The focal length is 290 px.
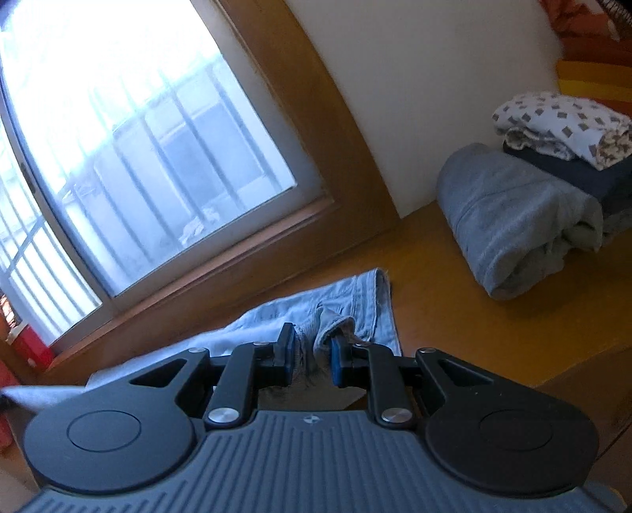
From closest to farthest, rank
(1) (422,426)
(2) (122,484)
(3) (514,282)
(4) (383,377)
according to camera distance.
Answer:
(2) (122,484), (1) (422,426), (4) (383,377), (3) (514,282)

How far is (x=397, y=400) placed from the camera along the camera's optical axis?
2.53 inches

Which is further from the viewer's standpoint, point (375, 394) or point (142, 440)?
point (375, 394)

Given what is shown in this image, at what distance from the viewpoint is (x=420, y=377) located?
0.08 meters

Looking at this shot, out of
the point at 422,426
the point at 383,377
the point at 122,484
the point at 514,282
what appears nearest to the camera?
the point at 122,484

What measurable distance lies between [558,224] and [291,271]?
498 millimetres

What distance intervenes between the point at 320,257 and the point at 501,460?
0.58 m

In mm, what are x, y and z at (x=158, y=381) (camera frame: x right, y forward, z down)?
(-48, 72, 32)

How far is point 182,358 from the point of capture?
0.270 feet

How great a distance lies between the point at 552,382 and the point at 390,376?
0.23m

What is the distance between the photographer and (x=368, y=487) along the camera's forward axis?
0.128 ft

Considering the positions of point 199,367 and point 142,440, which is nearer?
point 142,440

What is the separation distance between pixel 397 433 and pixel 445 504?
0.067 feet

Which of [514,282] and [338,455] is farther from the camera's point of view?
[514,282]

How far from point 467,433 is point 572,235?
0.32 meters

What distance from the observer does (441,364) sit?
0.277 feet

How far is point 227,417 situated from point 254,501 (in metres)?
0.02

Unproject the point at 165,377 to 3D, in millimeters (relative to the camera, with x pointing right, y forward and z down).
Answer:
(-47, 75, 31)

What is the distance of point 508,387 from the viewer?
2.43 inches

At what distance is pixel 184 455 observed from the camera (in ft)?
0.14

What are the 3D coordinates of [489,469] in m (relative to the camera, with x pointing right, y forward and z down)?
(0.031, 0.038, 0.036)

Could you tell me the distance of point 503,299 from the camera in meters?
0.28

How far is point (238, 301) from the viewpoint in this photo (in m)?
0.62
